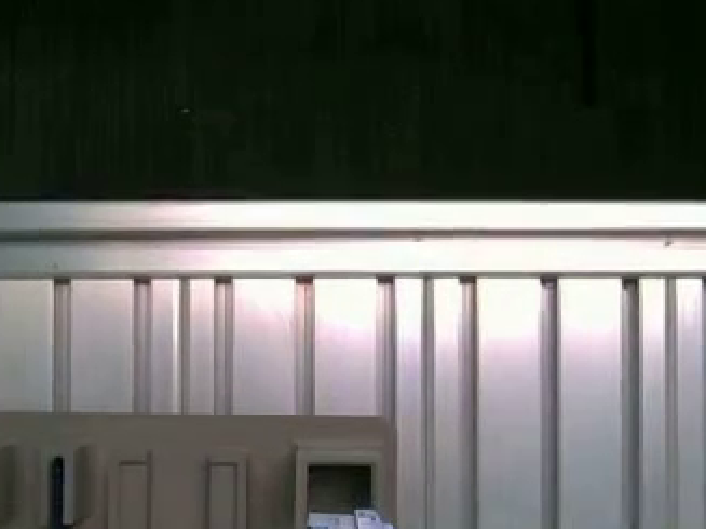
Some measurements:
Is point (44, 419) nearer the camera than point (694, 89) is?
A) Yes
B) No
A)

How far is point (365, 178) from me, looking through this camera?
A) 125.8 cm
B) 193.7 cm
A)

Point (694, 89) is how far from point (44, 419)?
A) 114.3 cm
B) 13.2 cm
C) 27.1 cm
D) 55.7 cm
A)

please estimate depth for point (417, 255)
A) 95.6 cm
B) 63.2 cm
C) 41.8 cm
C)

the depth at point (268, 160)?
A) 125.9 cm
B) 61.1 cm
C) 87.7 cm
A)

